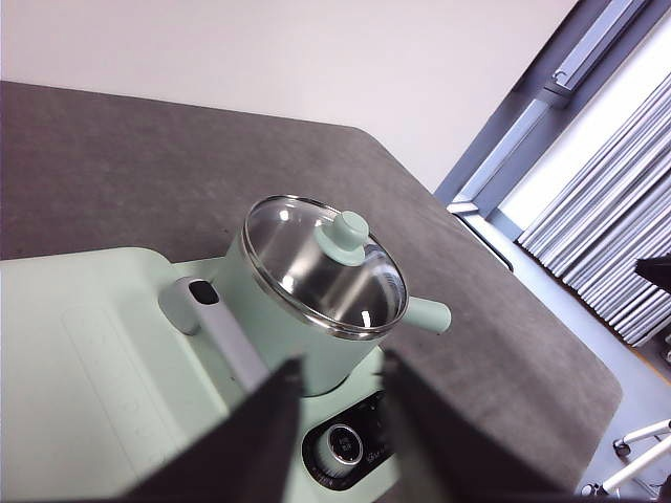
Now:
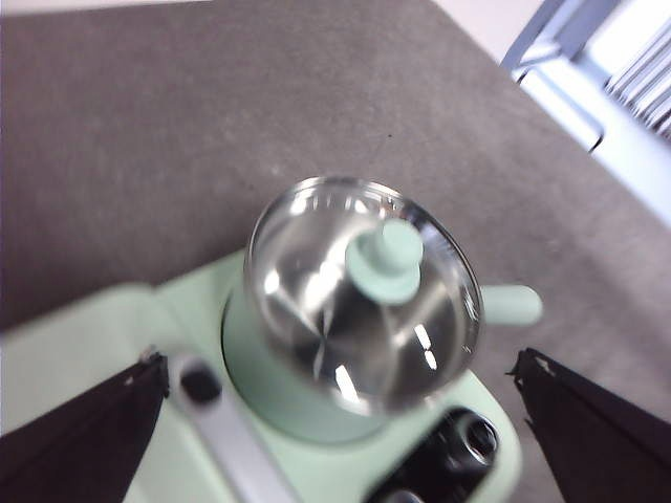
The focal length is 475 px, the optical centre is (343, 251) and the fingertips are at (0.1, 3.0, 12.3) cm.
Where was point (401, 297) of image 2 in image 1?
[351, 262]
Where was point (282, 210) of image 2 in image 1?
[267, 205]
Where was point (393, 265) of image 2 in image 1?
[349, 236]
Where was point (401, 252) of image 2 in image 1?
[355, 227]
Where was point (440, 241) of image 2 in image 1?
[379, 250]
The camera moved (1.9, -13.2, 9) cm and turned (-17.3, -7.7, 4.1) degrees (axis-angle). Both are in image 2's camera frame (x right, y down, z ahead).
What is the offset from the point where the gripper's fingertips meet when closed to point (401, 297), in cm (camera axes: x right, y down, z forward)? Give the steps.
Same point in image 1: (351, 262)
Lens distortion: small
Corrected for the turn = (351, 262) rotated by (17.3, 7.7, -4.1) degrees = (413, 111)
Parallax in y = 111 - 297 = -186 px
Pixels from centre = 111 - 251 = -140 px
Depth = (focal length × move down - pixels from centre × move ahead) / parallax = (475 × (-13.2) - (-140) × 9) / (-186) = (-6270 - (-1260)) / (-186) = -5010 / (-186) = 26.9 cm
Right of the camera = (x - centre x) × depth / focal length = (401 - 343) × 26.9 / 475 = 3.3 cm
Down from the camera = (y - centre y) × depth / focal length = (297 - 251) × 26.9 / 475 = 2.6 cm
From the fingertips = (right, down, depth) - fingertips = (3.3, 2.6, 26.9) - (0.1, 3.0, 12.3) = (3.2, -0.4, 14.6) cm
Is that point where the fingertips would close? no
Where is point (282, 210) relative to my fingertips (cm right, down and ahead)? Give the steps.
Same point in image 1: (267, 205)
Lens distortion: small
Corrected for the turn = (267, 205) rotated by (17.3, 7.7, -4.1) degrees = (320, 56)
Parallax in y = 56 - 210 = -154 px
Pixels from centre = 56 - 251 = -195 px
Depth = (focal length × move down - pixels from centre × move ahead) / parallax = (475 × (-13.2) - (-195) × 9) / (-154) = (-6270 - (-1755)) / (-154) = -4515 / (-154) = 29.3 cm
Right of the camera = (x - centre x) × depth / focal length = (282 - 343) × 29.3 / 475 = -3.8 cm
Down from the camera = (y - centre y) × depth / focal length = (210 - 251) × 29.3 / 475 = -2.5 cm
From the fingertips = (right, down, depth) - fingertips = (-3.8, -2.5, 29.3) - (0.1, 3.0, 12.3) = (-3.9, -5.5, 17.0) cm
Is that point where the fingertips would close? no
